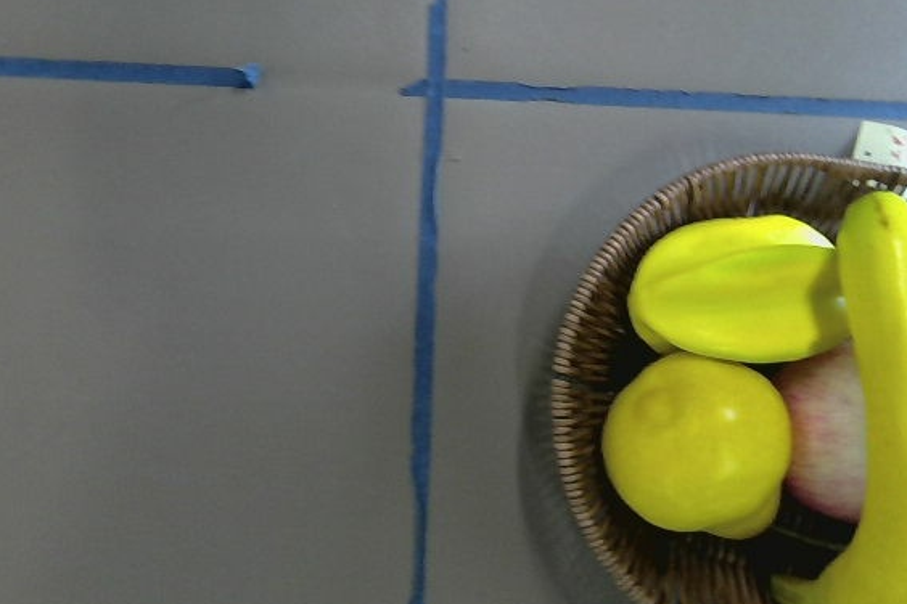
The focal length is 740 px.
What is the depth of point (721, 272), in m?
0.312
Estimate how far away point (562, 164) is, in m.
0.383
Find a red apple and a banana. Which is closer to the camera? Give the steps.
Red apple: pixel (820, 387), depth ≈ 31.5 cm
Banana: pixel (870, 598), depth ≈ 27.7 cm
Compare the depths: 27.7 < 31.5
Closer: banana
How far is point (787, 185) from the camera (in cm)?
35.5
